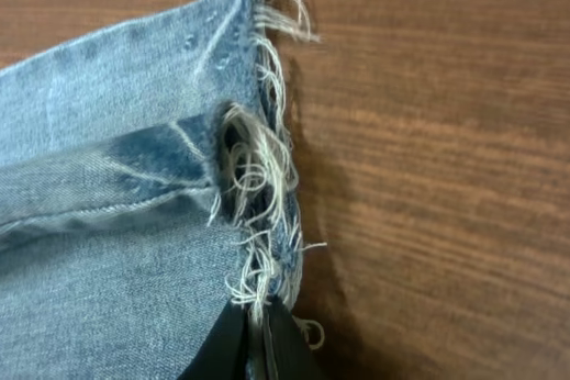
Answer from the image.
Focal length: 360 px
Estimate how far the denim located at <75, 255> sits to the left or right of the gripper tips. (Unit: millimeters) Format: JSON Use signs: + is right.
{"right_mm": -65}
How far to go forward till I'm level with the denim located at <75, 255>? (Unit: millimeters) Format: JSON
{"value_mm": 34}
